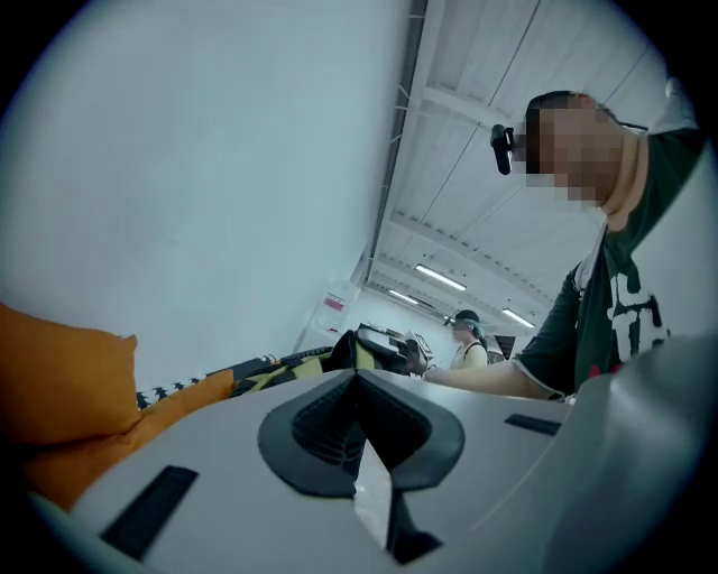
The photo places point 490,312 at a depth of 4.19 meters.
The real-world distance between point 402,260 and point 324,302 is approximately 3.37 meters.
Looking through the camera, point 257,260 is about 0.53 meters away.
